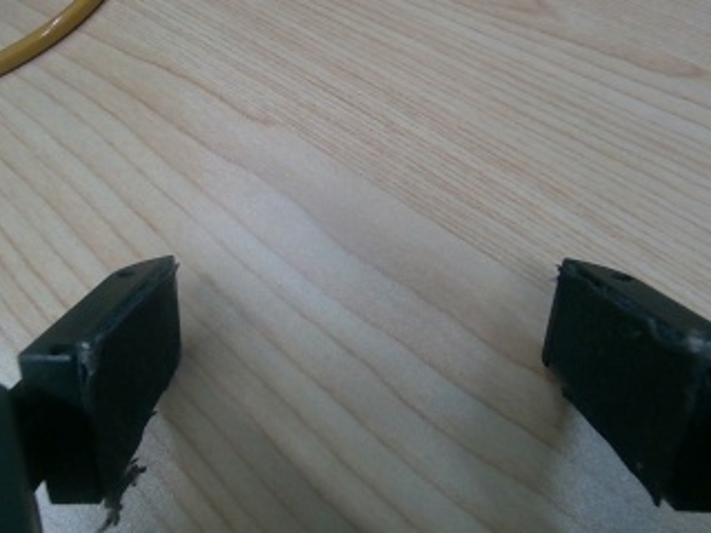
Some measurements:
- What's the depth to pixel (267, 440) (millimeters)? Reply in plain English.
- 117 millimeters, roughly.
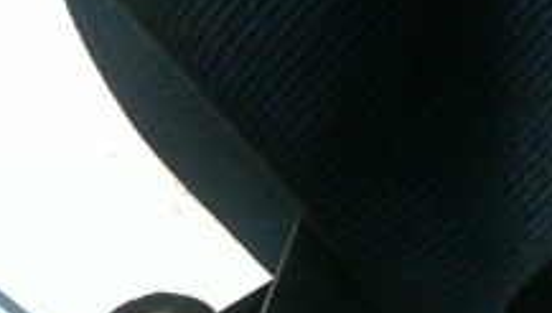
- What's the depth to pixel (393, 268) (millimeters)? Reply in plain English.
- 69 millimeters, roughly.
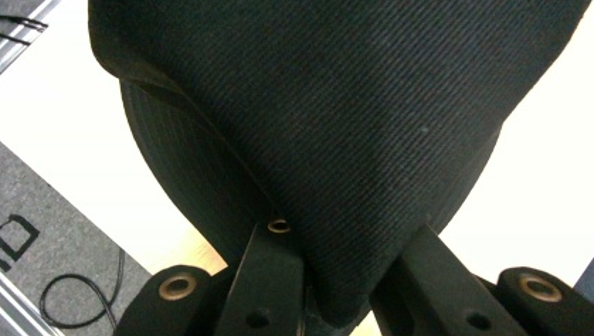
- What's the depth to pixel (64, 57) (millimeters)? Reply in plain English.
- 340 millimeters, roughly.
